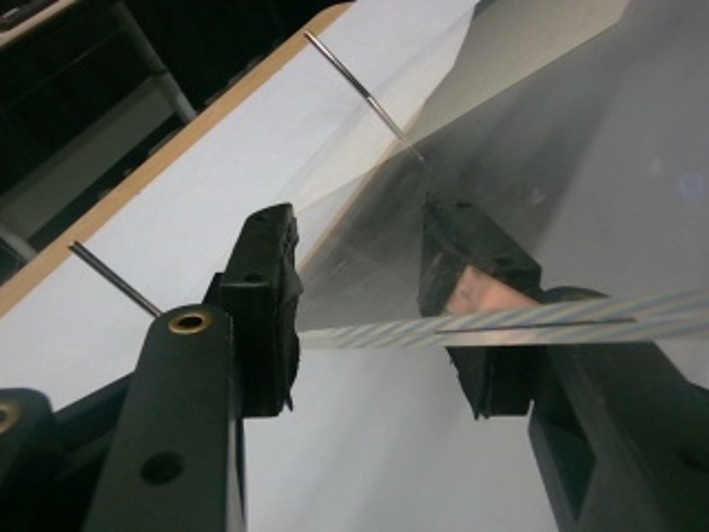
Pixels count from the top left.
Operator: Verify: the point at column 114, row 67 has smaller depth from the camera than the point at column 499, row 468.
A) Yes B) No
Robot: B
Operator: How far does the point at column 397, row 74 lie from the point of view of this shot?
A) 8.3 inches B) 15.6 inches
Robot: B
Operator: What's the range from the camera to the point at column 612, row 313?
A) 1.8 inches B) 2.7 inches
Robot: B
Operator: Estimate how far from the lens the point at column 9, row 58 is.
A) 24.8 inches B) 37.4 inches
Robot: B
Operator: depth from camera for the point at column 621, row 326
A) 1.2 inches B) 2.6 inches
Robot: B
